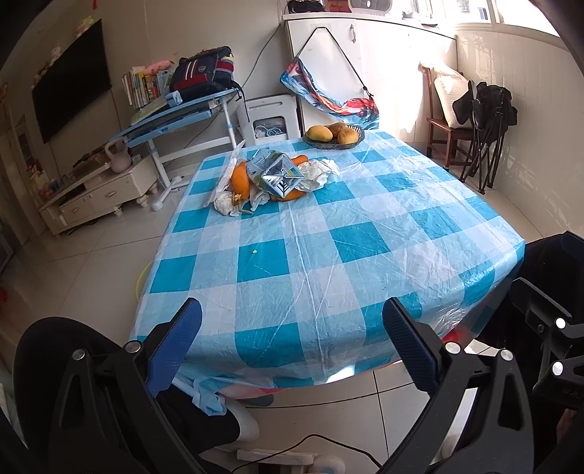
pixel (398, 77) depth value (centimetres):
105.2
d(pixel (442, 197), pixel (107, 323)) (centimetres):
117.5
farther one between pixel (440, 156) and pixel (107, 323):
pixel (440, 156)
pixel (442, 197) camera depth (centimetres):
28.0
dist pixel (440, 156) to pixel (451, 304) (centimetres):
161.1
